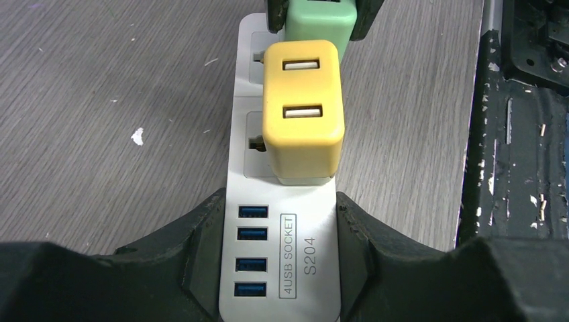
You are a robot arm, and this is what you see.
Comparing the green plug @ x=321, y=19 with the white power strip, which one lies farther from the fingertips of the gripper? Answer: green plug
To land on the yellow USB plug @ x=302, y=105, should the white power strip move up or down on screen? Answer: up
